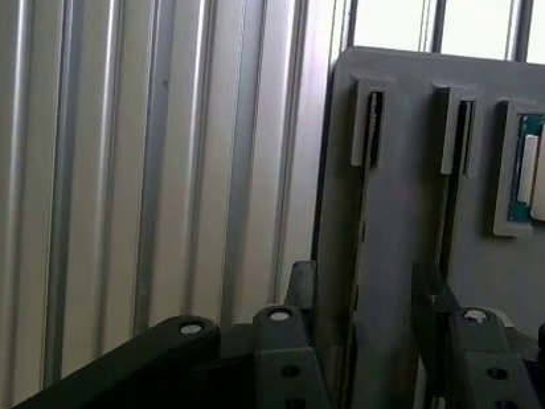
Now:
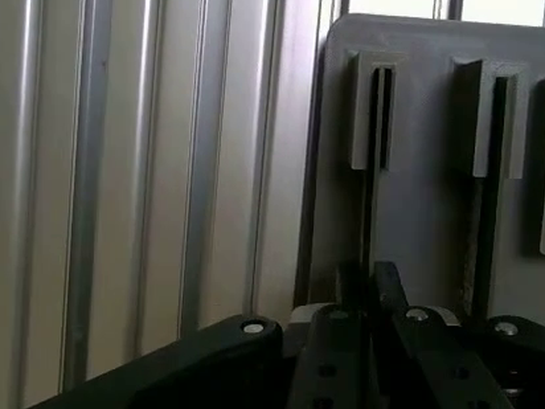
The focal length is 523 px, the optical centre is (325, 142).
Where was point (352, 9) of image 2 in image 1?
[356, 43]
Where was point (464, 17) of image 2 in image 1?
[443, 48]
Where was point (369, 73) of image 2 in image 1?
[366, 95]
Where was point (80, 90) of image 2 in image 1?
[147, 104]
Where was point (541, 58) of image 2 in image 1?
[499, 84]
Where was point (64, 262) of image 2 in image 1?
[135, 233]
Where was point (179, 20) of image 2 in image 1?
[223, 51]
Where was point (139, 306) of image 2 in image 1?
[191, 267]
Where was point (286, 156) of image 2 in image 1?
[303, 156]
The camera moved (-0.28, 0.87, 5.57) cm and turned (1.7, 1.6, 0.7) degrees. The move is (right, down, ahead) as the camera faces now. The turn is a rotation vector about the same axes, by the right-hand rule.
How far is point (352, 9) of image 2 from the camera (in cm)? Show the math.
Same point in image 1: (356, 43)
Lens distortion: small
Without the rotation = (356, 43) rotated by (-1.7, -1.6, -0.7) degrees = (340, 59)
Shift in y = 59 − 9 = 50 px
Pixels from centre = 59 − 142 = -83 px
Depth = (focal length × move down − pixels from centre × move ahead) / shift = (523 × 0.87 − (-83) × 5.57) / 50 = (455.01 − (-462.31)) / 50 = 917.32 / 50 = 18.3 cm
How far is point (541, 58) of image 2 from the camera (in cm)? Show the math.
Same point in image 1: (499, 84)
Lens distortion: small
Without the rotation = (499, 84) rotated by (-1.7, -1.6, -0.7) degrees = (482, 98)
Shift in x = 482 − 541 = -59 px
Pixels from centre = 482 − 325 = 157 px
Depth = (focal length × move right − pixels from centre × move ahead) / shift = (523 × (-0.28) − 157 × 5.57) / (-59) = (-146.44 − 874.49) / (-59) = -1020.93 / (-59) = 17.3 cm
